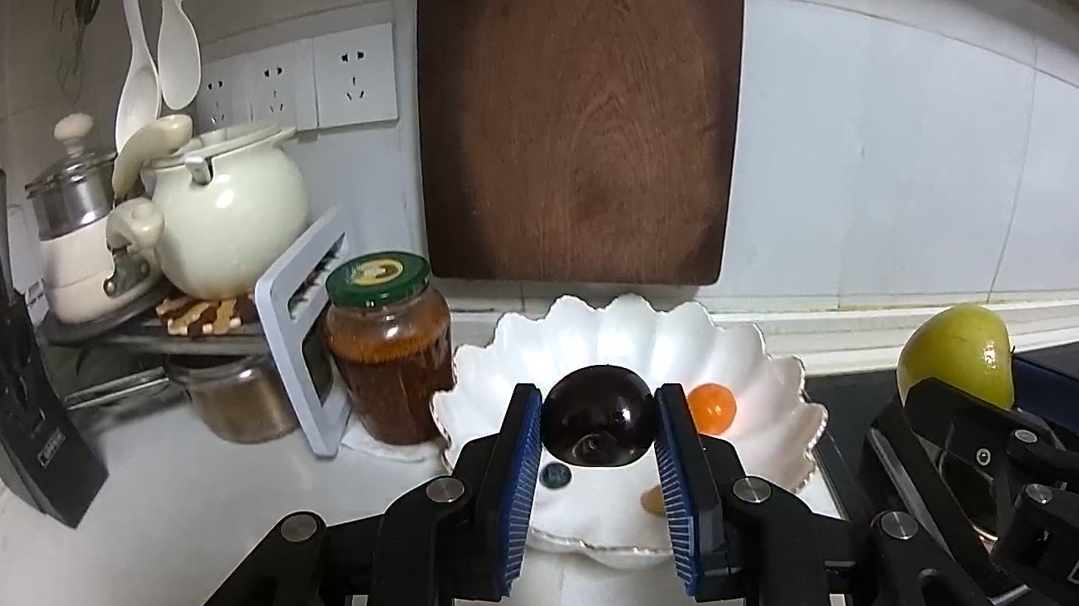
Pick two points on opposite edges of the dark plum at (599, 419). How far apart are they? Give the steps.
True span: about 2.5 cm
Edges: (599, 365), (599, 466)
Span in pixels = 466 - 365 = 101 px
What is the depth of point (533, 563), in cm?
28.6
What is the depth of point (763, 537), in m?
0.062
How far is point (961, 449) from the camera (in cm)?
10.6
